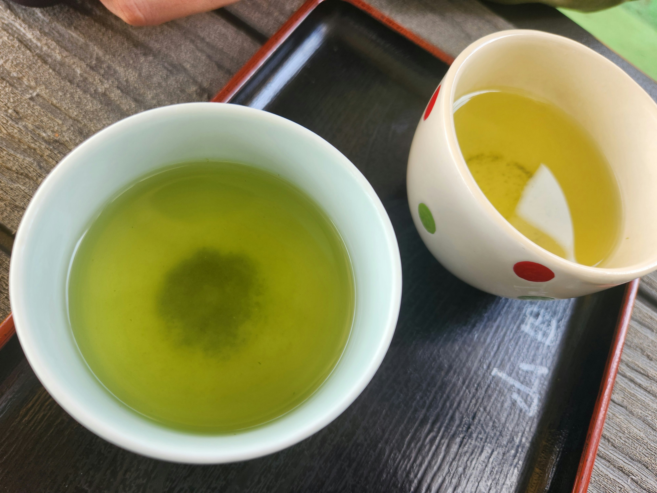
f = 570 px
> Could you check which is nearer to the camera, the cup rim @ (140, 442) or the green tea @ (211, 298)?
The cup rim.
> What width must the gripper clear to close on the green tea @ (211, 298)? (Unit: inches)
I'd estimate 3.1 in.
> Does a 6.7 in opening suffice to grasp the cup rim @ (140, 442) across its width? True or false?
True.
